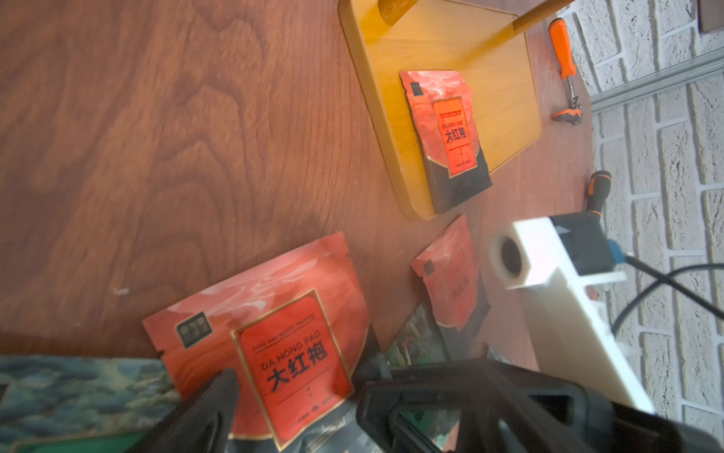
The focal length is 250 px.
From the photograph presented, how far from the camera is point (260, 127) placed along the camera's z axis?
0.114 metres

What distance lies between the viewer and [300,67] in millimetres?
128

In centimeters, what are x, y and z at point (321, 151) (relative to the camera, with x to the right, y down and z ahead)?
(-1.9, -4.0, 13.2)

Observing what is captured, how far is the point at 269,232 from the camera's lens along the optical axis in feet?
0.372

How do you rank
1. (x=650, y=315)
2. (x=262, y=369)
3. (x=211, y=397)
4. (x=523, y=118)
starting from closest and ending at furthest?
(x=211, y=397) < (x=262, y=369) < (x=523, y=118) < (x=650, y=315)

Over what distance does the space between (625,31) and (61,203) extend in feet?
2.728

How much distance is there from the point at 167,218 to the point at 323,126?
0.082 meters

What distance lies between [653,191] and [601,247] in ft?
2.196

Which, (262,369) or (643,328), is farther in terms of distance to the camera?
(643,328)

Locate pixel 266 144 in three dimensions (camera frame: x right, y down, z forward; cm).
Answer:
(-4.1, -3.8, 11.5)

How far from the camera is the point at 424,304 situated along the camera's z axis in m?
0.176

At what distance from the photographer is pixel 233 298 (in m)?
0.101

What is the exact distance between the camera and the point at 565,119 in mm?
422

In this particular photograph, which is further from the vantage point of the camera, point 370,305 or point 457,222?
point 457,222

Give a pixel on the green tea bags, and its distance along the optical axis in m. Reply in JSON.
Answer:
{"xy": [77, 392], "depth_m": 0.073}

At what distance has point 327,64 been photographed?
0.138 metres

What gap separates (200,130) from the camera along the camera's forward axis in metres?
0.099

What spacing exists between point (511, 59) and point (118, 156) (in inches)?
13.91
